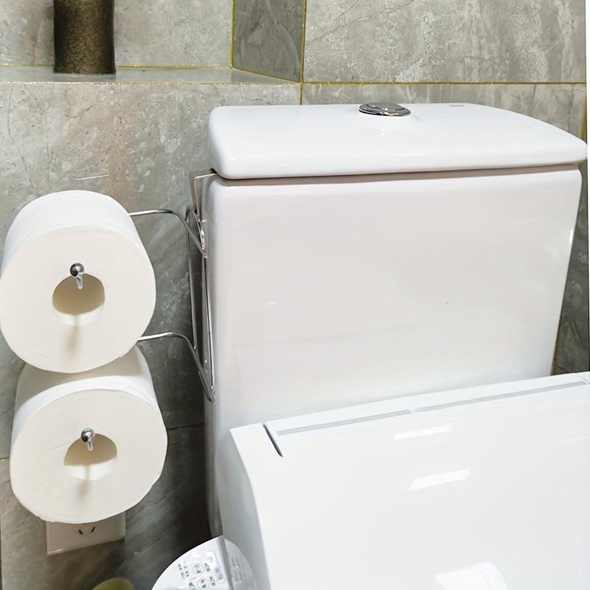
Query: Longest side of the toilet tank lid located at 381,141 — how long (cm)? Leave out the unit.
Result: 35
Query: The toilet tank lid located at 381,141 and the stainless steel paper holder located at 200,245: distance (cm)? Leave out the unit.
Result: 19
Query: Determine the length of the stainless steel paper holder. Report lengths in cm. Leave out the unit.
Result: 22
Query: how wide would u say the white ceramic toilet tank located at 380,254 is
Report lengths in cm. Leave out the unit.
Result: 36
